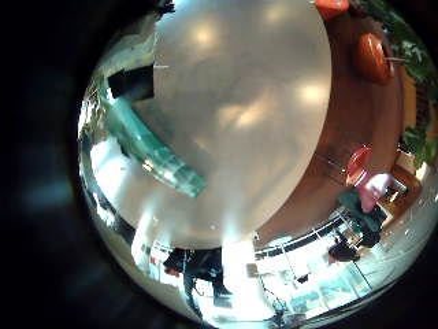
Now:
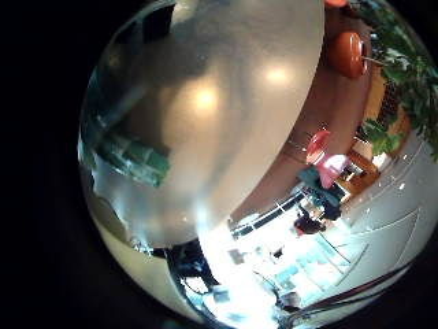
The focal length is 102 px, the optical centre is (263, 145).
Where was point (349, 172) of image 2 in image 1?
[393, 191]
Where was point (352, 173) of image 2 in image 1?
[396, 192]
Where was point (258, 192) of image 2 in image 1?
[293, 215]
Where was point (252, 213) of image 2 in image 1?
[285, 235]
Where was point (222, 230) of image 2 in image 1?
[245, 245]
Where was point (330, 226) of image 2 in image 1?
[366, 254]
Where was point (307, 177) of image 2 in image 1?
[347, 200]
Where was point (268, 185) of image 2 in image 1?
[305, 208]
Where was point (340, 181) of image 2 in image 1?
[382, 202]
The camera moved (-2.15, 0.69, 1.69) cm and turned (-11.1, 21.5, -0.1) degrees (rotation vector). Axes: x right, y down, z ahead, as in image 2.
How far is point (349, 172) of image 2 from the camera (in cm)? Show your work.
In image 1: (393, 191)
Lens distortion: too large to triangulate
Estimated depth ≈ 551.2 cm
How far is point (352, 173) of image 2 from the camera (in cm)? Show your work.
In image 1: (396, 192)
Lens distortion: too large to triangulate
Estimated depth ≈ 533.5 cm
